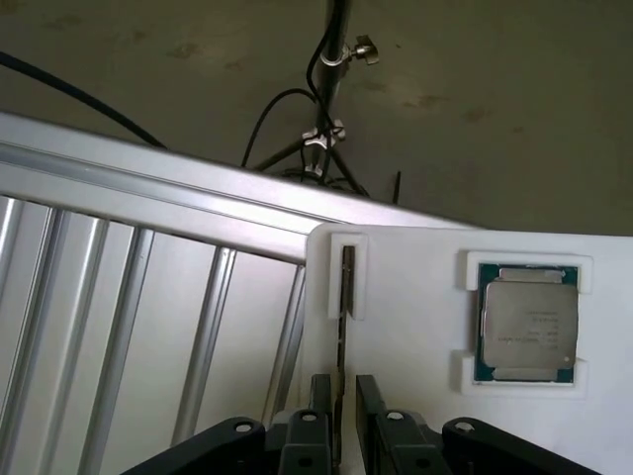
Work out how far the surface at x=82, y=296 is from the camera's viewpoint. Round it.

I'd estimate 18 cm.

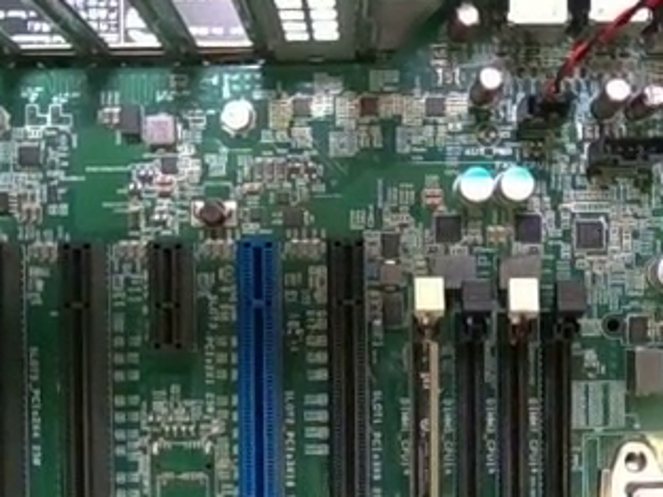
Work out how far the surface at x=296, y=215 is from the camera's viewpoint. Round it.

I'd estimate 20 cm.

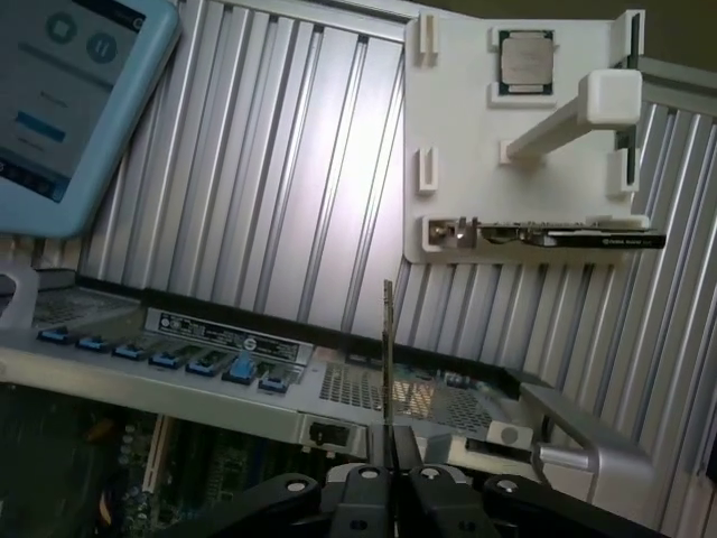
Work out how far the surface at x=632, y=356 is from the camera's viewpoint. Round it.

I'd estimate 39 cm.

